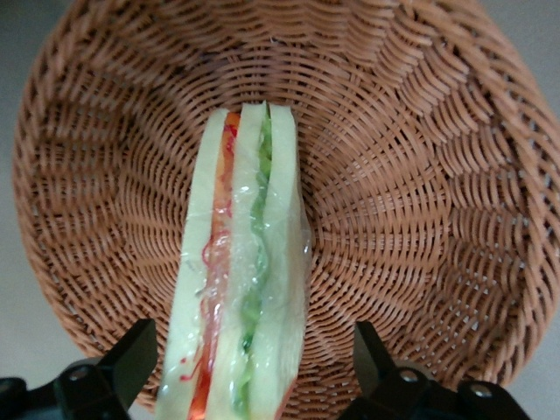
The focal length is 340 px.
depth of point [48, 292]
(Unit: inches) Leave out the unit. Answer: 8.6
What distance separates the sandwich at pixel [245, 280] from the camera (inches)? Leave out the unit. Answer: 5.3
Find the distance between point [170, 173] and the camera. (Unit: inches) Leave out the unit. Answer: 8.6
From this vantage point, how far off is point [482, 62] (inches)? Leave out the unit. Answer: 5.2
